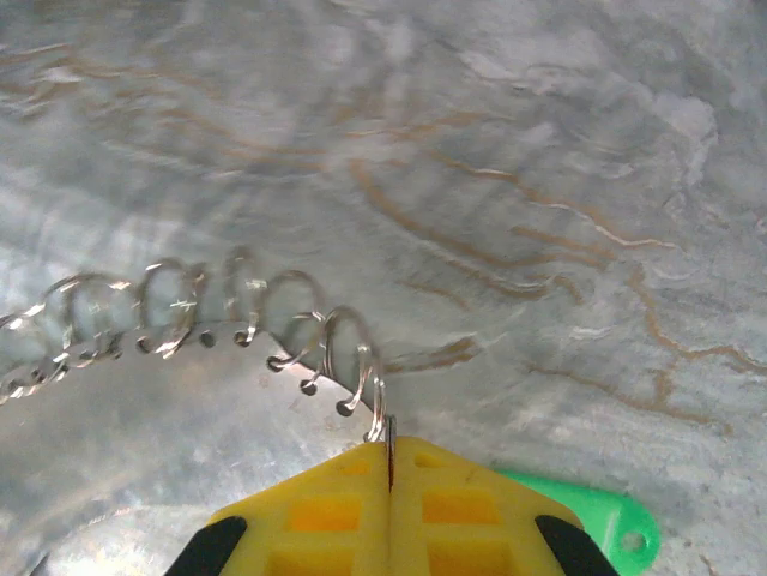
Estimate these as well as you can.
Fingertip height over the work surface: 1.0 inches
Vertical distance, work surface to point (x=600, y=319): 0.0 inches
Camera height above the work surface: 4.2 inches
